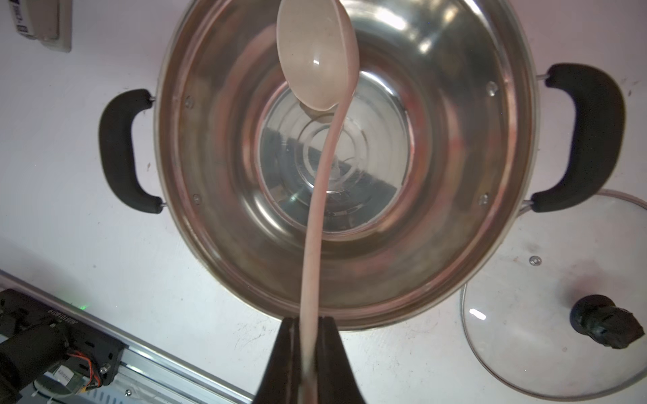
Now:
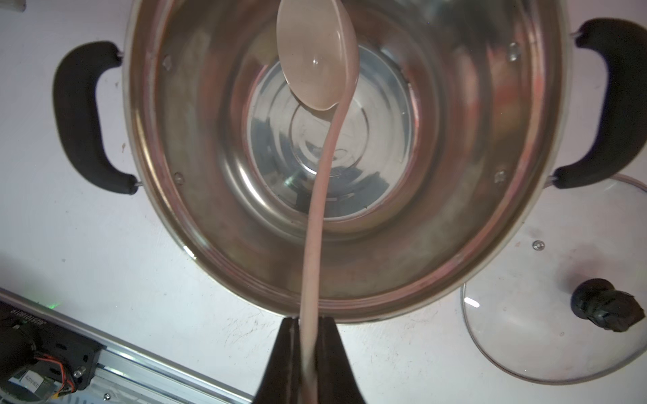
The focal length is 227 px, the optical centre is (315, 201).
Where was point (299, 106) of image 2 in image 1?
[304, 129]
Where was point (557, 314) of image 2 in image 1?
[558, 329]
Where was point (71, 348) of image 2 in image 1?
[98, 346]
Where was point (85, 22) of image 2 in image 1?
[119, 60]
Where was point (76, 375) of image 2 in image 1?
[102, 371]
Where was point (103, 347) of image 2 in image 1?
[126, 347]
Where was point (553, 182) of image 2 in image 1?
[530, 206]
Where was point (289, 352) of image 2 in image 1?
on the gripper
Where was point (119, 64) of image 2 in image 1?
[151, 106]
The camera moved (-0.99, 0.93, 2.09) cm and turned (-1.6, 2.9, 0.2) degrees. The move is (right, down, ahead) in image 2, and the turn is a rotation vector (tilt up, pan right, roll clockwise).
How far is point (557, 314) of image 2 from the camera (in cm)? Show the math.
In image 1: (558, 329)
Lens distortion: small, but non-square pixels can throw off triangulation
Depth by eye ≈ 27.8 cm
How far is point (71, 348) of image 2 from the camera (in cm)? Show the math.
In image 1: (98, 346)
Lens distortion: small, but non-square pixels can throw off triangulation
Depth by eye ≈ 30.0 cm
